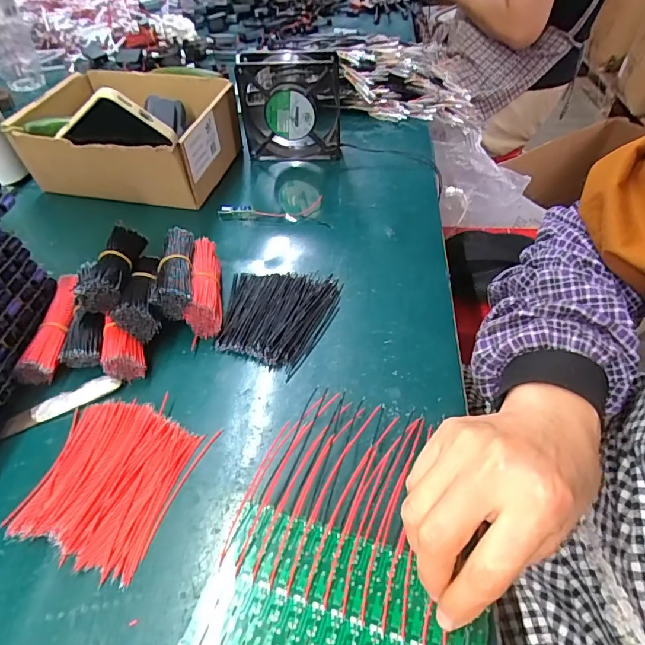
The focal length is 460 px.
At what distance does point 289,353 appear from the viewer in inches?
14.98

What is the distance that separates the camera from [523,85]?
0.999 meters

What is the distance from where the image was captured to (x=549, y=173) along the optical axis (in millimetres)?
1099

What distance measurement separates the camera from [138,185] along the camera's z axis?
1.742 feet

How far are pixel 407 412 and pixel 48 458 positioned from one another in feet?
0.867

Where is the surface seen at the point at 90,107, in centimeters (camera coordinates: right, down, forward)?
(-22.0, -20.4, 43.9)

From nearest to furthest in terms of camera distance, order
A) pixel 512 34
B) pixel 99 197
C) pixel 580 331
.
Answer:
1. pixel 580 331
2. pixel 99 197
3. pixel 512 34

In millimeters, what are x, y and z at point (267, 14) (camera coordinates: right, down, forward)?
(-127, -719, 1068)

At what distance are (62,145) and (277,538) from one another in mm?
466

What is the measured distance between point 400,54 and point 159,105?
1.163ft

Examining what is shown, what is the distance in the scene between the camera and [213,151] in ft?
1.809

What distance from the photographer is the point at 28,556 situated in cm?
28.8

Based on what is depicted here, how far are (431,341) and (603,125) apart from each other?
103.6cm

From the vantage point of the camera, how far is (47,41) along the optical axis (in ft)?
3.052

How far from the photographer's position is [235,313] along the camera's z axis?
1.368 ft

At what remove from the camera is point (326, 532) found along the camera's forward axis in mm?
272

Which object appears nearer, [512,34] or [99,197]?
[99,197]

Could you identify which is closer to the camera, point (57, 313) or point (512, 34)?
point (57, 313)

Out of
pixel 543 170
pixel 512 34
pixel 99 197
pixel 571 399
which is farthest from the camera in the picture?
pixel 543 170

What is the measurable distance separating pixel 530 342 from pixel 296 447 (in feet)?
0.567

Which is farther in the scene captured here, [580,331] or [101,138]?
[101,138]

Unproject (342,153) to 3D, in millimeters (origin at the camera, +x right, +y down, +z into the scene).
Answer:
(26, -221, 597)

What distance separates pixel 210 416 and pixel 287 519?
0.105m
